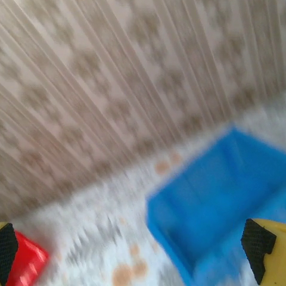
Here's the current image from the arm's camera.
How far do the arm's fingertips sit from the larger blue bin at (x=226, y=197)? Answer in a sentence.
Answer:
I'd put it at 41.3 cm.
